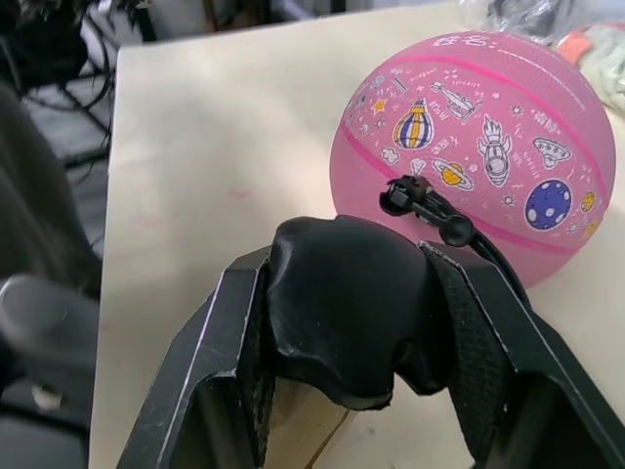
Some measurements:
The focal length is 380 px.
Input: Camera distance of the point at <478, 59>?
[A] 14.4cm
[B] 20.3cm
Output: [B] 20.3cm
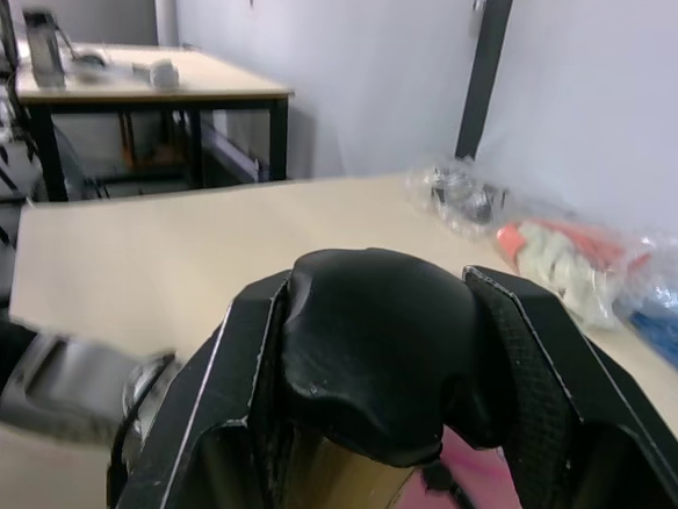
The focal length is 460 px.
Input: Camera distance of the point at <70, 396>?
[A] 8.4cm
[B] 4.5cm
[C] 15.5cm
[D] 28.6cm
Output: [D] 28.6cm
